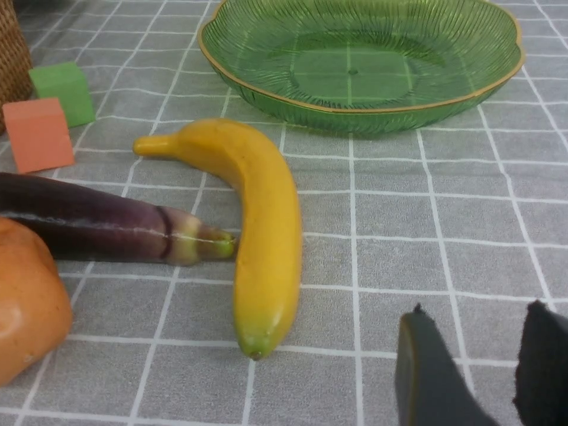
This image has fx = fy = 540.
I'd like the distance from the camera to the point at (300,139).
0.385 m

I'd like the distance from the camera to the point at (432,239).
0.309 m

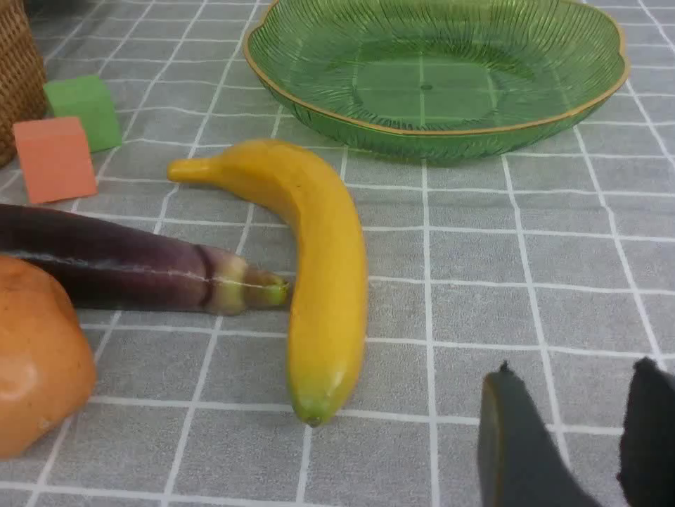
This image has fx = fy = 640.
I'd like the distance from the camera to the point at (294,227).
0.311 m

I'd like the distance from the camera to the point at (28,302).
0.232 m

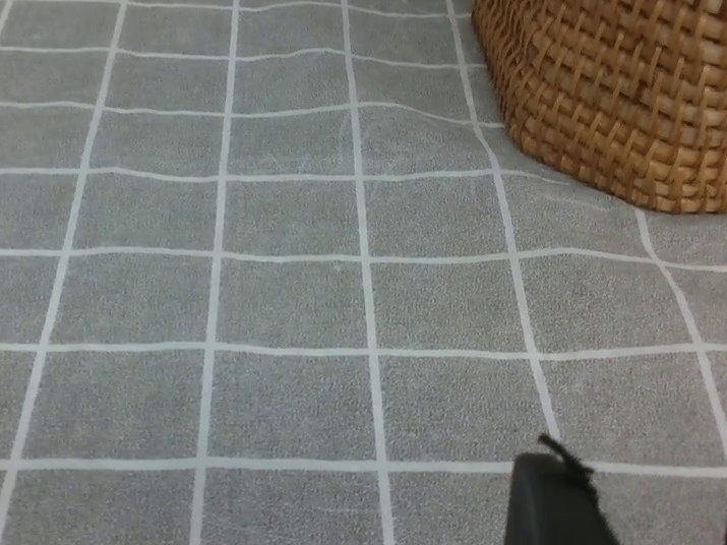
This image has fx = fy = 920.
I'd like the distance from the camera to the point at (143,14).
0.399 m

I'd like the distance from the camera to the point at (256,444).
0.246 m

